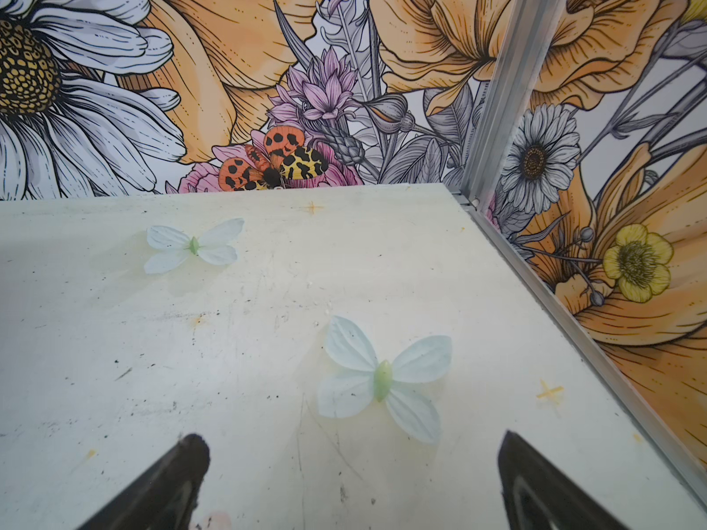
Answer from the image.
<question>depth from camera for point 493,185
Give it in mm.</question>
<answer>The depth of point 493,185 is 449 millimetres.</answer>
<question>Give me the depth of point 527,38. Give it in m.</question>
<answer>The distance from the camera to point 527,38 is 0.360 metres.</answer>
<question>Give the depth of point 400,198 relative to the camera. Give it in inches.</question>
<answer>Point 400,198 sits 15.5 inches from the camera.</answer>
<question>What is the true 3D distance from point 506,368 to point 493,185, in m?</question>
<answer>Point 493,185 lies at a distance from point 506,368 of about 0.305 metres.</answer>
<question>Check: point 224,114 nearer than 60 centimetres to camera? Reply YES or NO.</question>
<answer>YES</answer>
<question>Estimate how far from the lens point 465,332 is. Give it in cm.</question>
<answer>Relative to the camera, point 465,332 sits at a depth of 24.7 centimetres.</answer>
